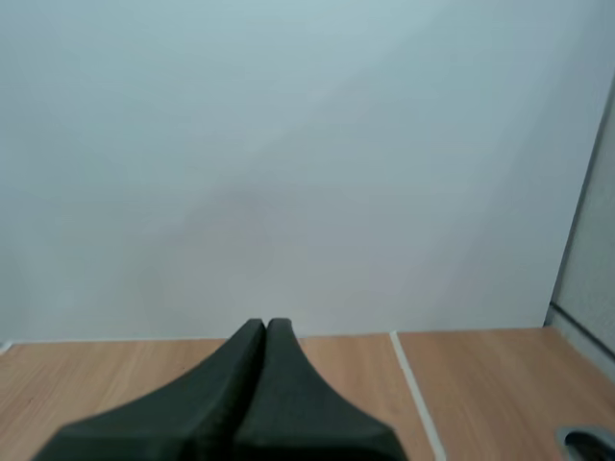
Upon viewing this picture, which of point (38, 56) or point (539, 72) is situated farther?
point (539, 72)

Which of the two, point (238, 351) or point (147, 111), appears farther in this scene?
point (147, 111)

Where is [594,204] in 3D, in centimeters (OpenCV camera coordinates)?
(42.4, -4.5, 55.3)

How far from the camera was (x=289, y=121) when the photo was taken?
1.578 feet

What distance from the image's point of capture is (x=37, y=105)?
44.7cm

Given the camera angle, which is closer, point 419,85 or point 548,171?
point 419,85

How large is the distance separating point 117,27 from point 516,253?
634 mm

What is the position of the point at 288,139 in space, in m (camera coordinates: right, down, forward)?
(-0.030, -0.124, 0.489)

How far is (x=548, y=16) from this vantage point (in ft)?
1.532

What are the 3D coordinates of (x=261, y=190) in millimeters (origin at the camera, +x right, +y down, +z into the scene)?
(-68, -59, 510)

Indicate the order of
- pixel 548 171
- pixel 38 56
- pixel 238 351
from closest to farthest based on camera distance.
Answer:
1. pixel 238 351
2. pixel 38 56
3. pixel 548 171

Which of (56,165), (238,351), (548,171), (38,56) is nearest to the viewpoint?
(238,351)

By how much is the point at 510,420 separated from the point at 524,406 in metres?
0.036

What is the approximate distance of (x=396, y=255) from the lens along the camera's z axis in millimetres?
567

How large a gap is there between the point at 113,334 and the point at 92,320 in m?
0.038

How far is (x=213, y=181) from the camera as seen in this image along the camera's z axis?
50.0cm

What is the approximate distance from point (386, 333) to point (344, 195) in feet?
0.953

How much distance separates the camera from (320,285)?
1.881 ft

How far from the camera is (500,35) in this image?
470 millimetres

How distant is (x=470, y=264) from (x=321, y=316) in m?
0.250

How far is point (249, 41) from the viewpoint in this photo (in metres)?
0.443

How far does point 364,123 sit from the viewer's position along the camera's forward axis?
49.1 centimetres

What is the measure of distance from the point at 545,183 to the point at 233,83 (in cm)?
46.7
